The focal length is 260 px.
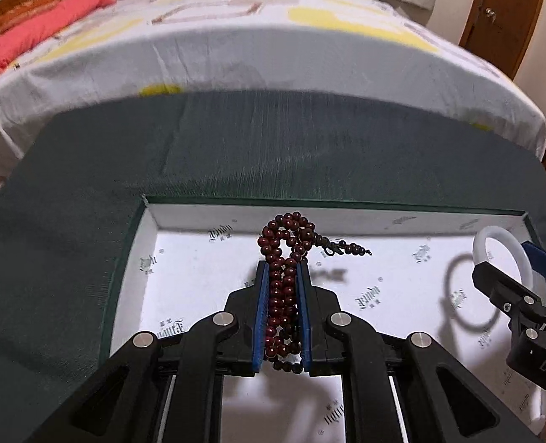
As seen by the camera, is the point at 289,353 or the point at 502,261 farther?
the point at 502,261

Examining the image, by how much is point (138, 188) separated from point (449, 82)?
458 mm

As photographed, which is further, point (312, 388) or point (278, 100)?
point (278, 100)

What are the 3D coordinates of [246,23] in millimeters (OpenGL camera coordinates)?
(-41, 279, -288)

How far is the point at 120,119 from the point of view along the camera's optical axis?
28.3 centimetres

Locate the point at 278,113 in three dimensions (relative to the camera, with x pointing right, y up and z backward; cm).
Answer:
(0.5, 12.8, -29.0)

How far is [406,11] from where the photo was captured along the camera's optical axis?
1124 millimetres

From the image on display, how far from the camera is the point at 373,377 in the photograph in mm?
52

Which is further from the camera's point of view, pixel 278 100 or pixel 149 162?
pixel 278 100

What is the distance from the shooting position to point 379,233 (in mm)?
180

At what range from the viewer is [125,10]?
53.4 cm

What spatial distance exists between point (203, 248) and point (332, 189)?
0.12 meters

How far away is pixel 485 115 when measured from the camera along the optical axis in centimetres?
32.8

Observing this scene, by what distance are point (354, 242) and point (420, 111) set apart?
290 mm

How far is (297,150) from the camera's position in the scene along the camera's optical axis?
254 millimetres

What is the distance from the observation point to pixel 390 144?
272mm

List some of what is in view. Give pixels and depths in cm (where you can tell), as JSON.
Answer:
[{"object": "pink pillow", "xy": [31, 36]}, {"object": "bangle", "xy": [489, 232]}, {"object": "box", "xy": [325, 208], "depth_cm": 16.2}, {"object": "dark green cloth", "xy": [283, 145], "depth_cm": 25.8}, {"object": "bed", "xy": [262, 40], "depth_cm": 29.1}]

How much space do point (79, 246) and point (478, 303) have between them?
12.45 inches
